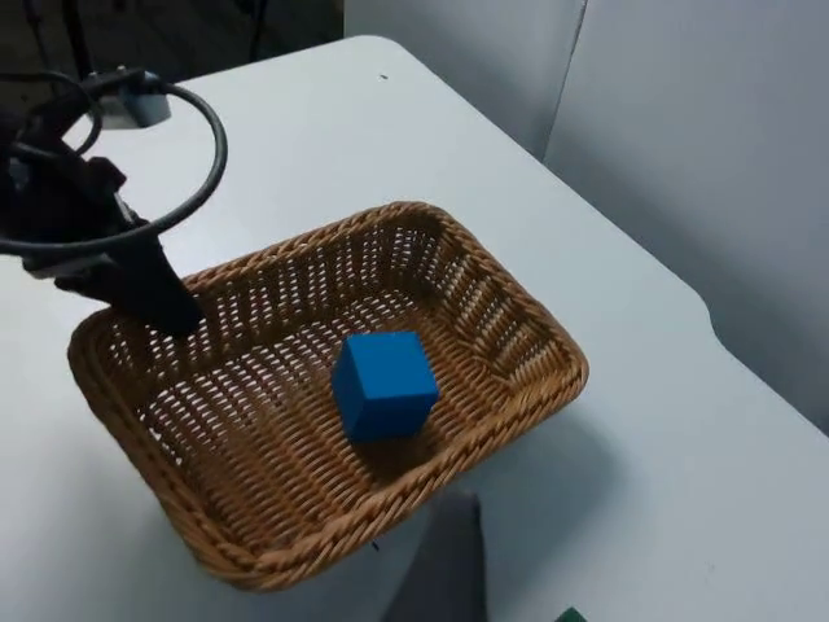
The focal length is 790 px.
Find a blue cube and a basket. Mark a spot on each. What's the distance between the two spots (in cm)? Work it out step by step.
Blue cube: pixel (384, 385), depth: about 50.7 cm
Basket: pixel (223, 415), depth: about 54.1 cm
Offset in the image plane: about 11.3 cm
Depth offset = 54.1 - 50.7 = 3.4 cm
Distance = sqrt(offset in the image plane^2 + depth offset^2) = sqrt(11.3^2 + 3.4^2) = 11.8 cm
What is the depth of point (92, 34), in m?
2.205
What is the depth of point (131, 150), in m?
0.724
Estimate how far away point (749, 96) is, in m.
0.631
